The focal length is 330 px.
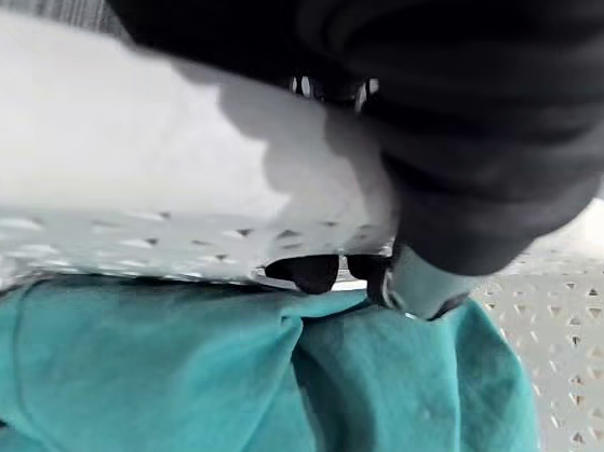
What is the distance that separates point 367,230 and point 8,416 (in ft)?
0.425

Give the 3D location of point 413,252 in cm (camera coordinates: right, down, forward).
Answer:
(2.8, 0.7, 8.0)

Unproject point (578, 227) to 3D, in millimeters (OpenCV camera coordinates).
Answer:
(103, 0, 118)

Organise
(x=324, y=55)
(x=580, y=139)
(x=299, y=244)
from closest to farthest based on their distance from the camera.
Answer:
(x=580, y=139) < (x=324, y=55) < (x=299, y=244)

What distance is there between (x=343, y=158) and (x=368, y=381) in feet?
0.241

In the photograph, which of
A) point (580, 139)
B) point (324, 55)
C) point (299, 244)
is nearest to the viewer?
point (580, 139)

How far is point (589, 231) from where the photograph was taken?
0.405 feet

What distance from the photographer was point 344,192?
0.239 ft

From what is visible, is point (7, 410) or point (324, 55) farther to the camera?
point (7, 410)

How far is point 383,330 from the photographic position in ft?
0.372

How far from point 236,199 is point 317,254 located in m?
0.041

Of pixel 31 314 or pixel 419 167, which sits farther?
pixel 31 314

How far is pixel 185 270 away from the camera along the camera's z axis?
0.100 meters

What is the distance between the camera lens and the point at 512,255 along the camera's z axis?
2.69 inches

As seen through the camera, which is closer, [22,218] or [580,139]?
[580,139]

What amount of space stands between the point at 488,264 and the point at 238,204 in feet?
0.184

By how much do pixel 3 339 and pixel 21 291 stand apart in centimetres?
1.5

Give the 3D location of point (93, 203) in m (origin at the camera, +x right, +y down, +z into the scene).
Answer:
(-0.039, -0.004, 0.063)

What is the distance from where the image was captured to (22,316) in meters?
0.109

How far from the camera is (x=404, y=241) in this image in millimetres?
81

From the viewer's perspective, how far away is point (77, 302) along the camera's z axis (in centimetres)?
11.1

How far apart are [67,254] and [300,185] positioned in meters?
0.072

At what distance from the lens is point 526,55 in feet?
0.123
